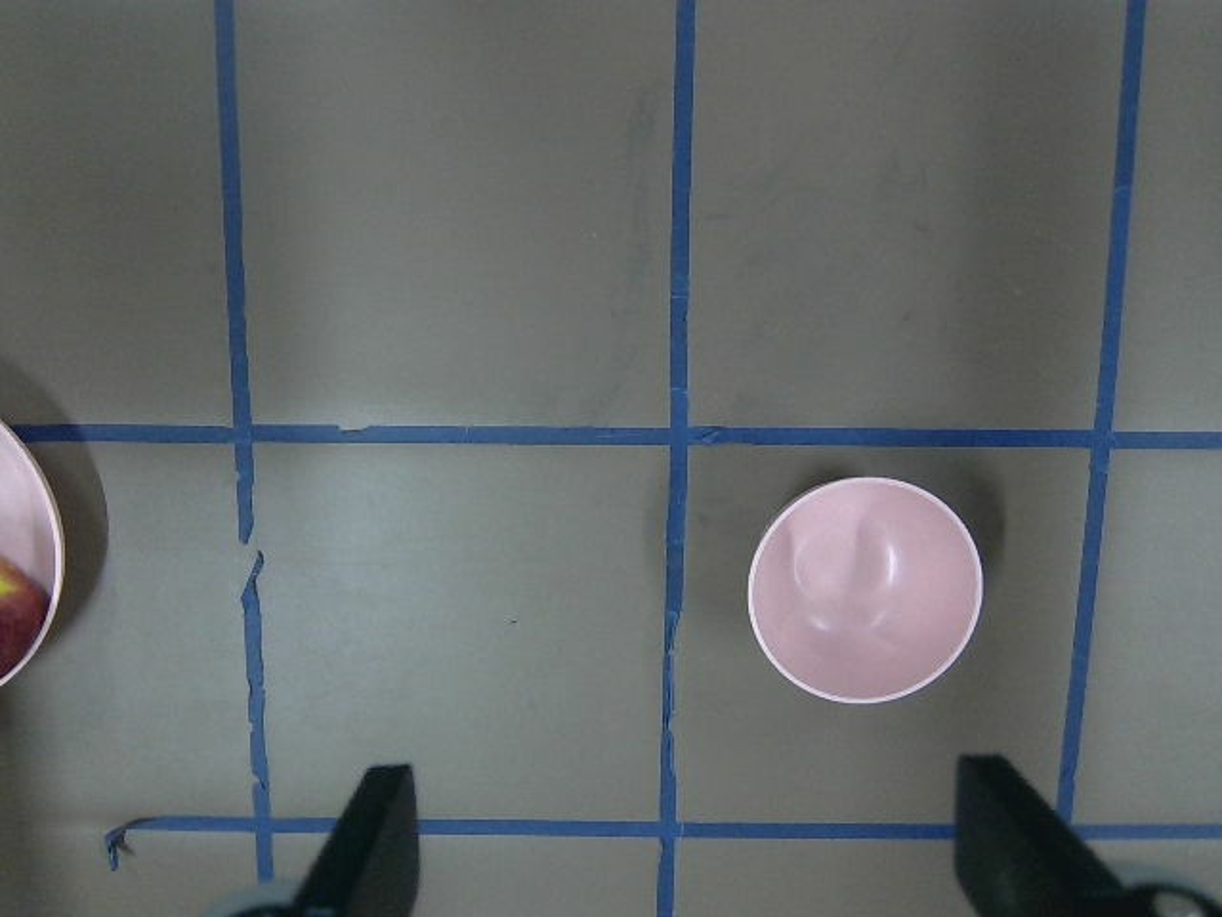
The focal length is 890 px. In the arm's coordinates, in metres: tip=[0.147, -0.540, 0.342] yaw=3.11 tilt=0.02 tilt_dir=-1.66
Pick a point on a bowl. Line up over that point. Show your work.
Bowl: at (867, 577)
Where the gripper would land: (641, 510)
Gap right in the image ≈ 0.127 m
Gap up in the image ≈ -0.042 m
Image right, in the arm's axes = (cos(yaw), sin(yaw)) = (cos(3.11), sin(3.11)) = (-1.000, 0.032)
Image up, in the arm's axes = (-sin(yaw), cos(yaw)) = (-0.032, -1.000)
Move = gap right × image right + gap up × image up = 0.127 × (-1.000, 0.032) + (-0.042) × (-0.032, -1.000) = (-0.126, 0.046) m
Target = tip + move = (0.147, -0.540) + (-0.126, 0.046) = (0.021, -0.494) m
Distance to move = √((-0.126)² + 0.046²) = 0.134 m
Lined up before moving (within 0.02 m)? 0.134 ≥ 0.02, so no
